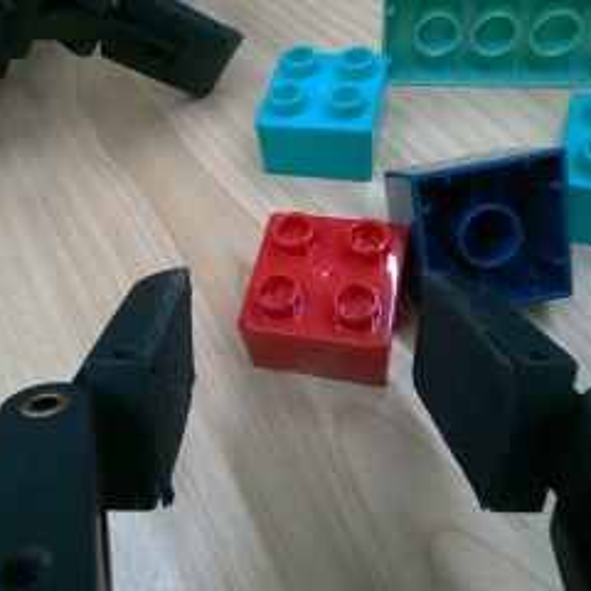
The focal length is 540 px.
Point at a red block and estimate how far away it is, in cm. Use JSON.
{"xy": [316, 318], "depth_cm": 11.0}
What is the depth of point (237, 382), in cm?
12.5
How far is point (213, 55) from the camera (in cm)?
16.8
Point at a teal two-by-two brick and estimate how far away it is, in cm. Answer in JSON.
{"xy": [318, 116], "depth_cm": 14.2}
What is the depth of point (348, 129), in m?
0.14
